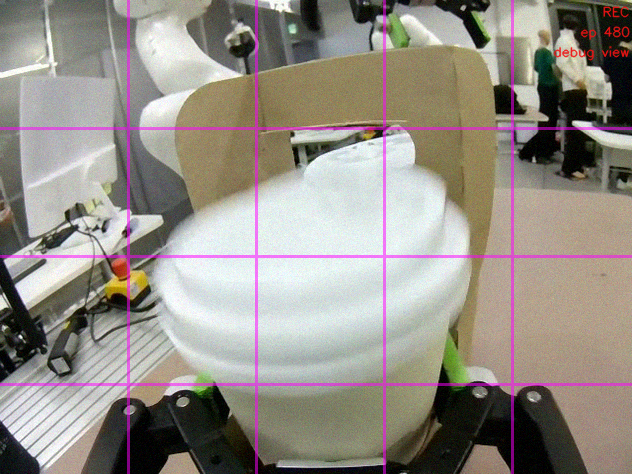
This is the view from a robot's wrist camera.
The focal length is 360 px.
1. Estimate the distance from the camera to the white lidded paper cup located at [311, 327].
Around 6.3 cm
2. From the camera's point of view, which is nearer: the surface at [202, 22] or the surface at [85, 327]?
The surface at [85, 327]
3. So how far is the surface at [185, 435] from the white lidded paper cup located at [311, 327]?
Around 5.3 cm
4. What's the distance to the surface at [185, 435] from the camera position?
Around 8.1 cm
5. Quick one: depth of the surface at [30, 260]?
Around 79.9 cm
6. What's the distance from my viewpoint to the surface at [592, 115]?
Around 327.7 cm
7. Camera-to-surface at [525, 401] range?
Around 8.2 cm
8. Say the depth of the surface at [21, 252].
Around 92.3 cm
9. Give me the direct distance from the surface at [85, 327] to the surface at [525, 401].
Around 83.2 cm
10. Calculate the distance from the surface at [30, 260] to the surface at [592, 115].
Around 515.4 cm
